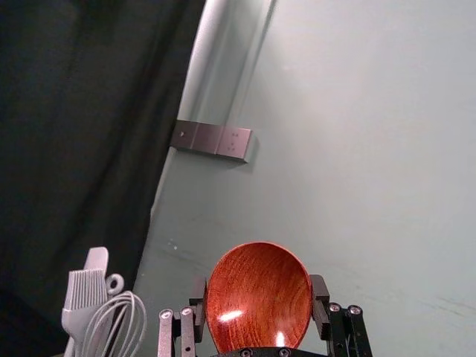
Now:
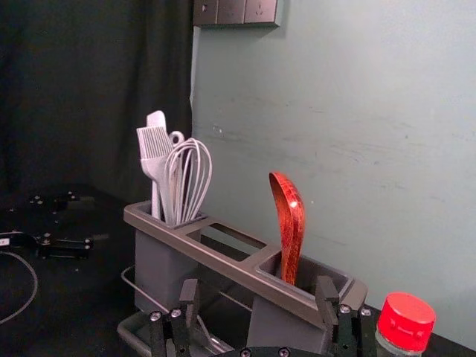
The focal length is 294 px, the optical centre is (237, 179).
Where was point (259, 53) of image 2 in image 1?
[225, 181]
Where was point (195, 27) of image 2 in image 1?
[171, 148]
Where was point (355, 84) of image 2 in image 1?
[310, 227]
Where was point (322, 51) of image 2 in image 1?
[283, 192]
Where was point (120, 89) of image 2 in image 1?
[80, 190]
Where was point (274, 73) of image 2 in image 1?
[237, 202]
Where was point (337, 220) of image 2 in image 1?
out of view
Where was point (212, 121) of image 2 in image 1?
[168, 236]
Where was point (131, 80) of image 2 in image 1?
[95, 184]
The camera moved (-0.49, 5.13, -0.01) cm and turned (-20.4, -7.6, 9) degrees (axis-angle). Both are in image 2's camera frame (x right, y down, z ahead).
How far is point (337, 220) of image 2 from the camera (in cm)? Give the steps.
Same point in image 1: out of view, so can't triangulate
Depth ≈ 75.8 cm
